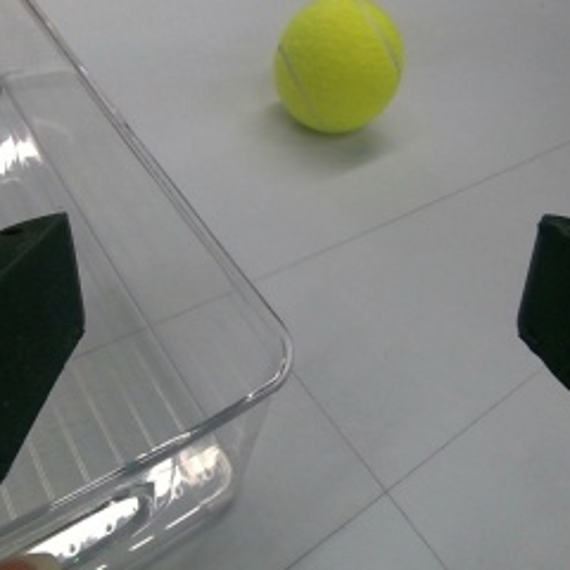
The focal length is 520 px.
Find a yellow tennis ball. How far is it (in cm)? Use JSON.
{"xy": [340, 53], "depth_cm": 24.2}
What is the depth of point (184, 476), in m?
0.15
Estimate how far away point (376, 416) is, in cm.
17.8
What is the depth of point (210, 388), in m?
0.17
